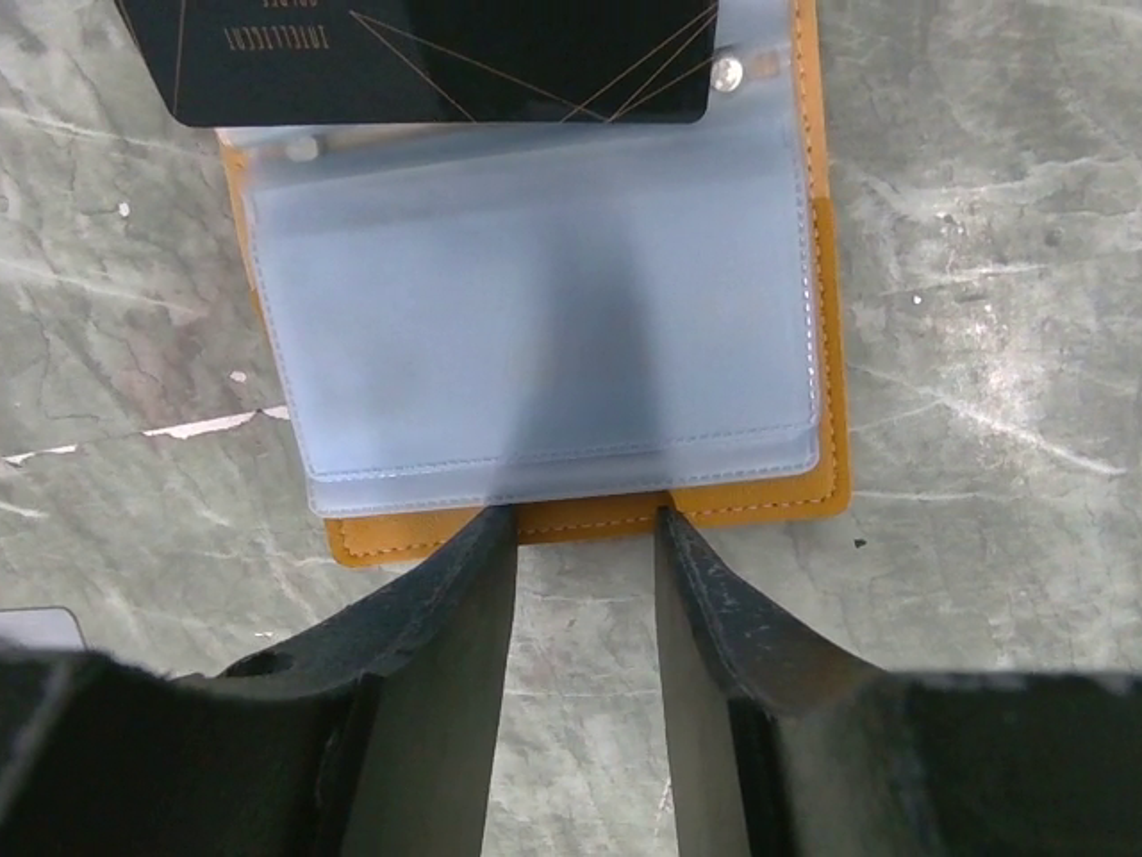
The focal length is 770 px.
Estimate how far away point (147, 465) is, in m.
0.160
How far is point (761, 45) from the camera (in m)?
0.117
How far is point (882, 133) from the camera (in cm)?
12.8
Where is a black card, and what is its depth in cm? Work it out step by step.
Pixel: (254, 61)
Opposite edges: (147, 63), (709, 63)
Size in pixels = 709 - 147 = 562 px
Actual size: about 8.2 cm
Distance = focal length * actual size / size in pixels = 770 * 8.2 / 562 = 11.2 cm
